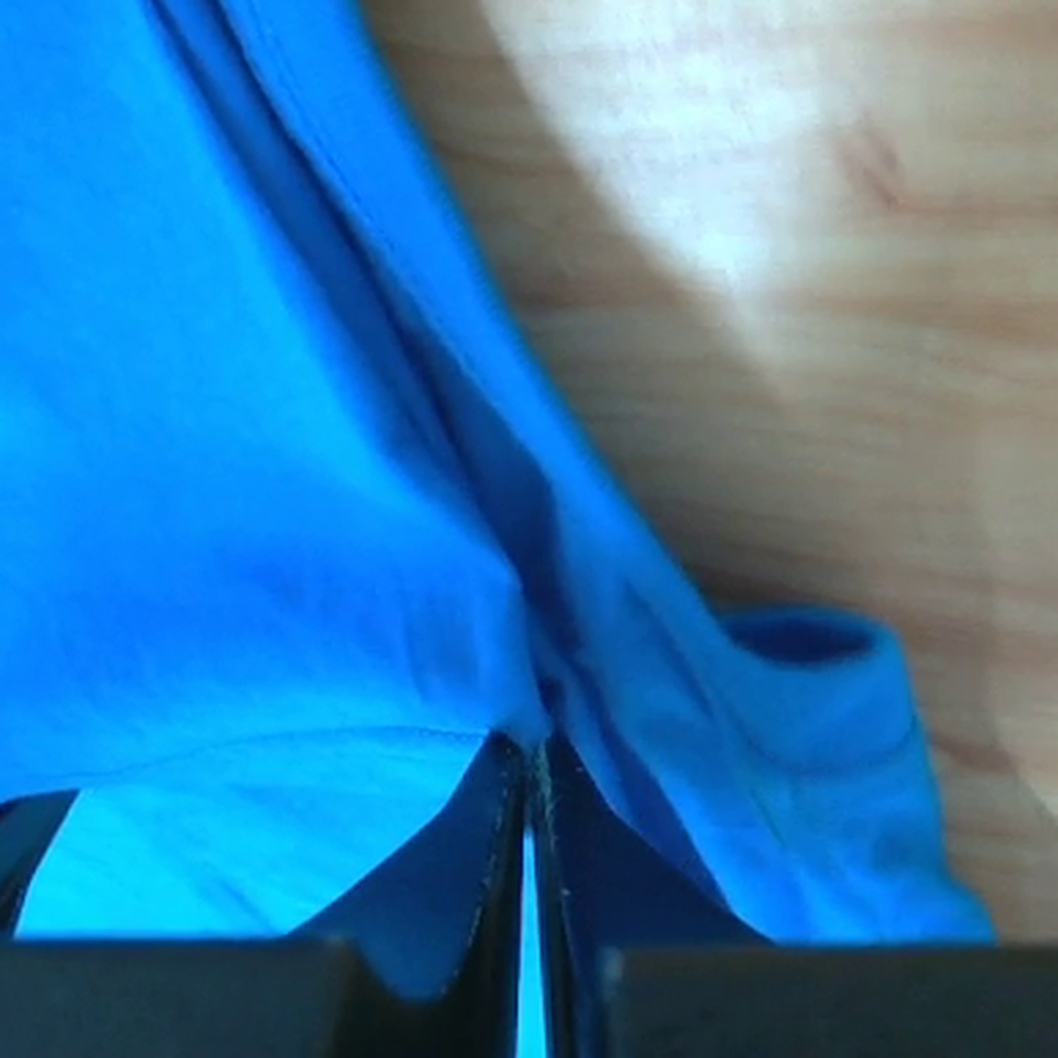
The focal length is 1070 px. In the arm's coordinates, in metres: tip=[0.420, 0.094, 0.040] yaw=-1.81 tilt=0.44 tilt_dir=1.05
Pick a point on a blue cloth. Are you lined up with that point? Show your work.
Blue cloth: pixel (121, 412)
Going straight down, the gripper lands at: (572, 674)
Offset right in the picture ≈ -0.063 m
Offset up in the picture ≈ 0.036 m
Picture right, in the arm's axes = (cos(yaw), sin(yaw)) = (cos(-1.81), sin(-1.81)) = (-0.237, -0.972)
Picture up, in the arm's axes = (-sin(yaw), cos(yaw)) = (0.972, -0.237)
Move = offset right × picture right + offset up × picture up = -0.063 × (-0.237, -0.972) + 0.036 × (0.972, -0.237) = (0.050, 0.053) m
New position = tip + move = (0.420, 0.094) + (0.050, 0.053) = (0.470, 0.147) m
Length of the move = √(0.050² + 0.053²) = 0.073 m
Lined up (within 0.02 m)? 0.073 ≥ 0.02, so no
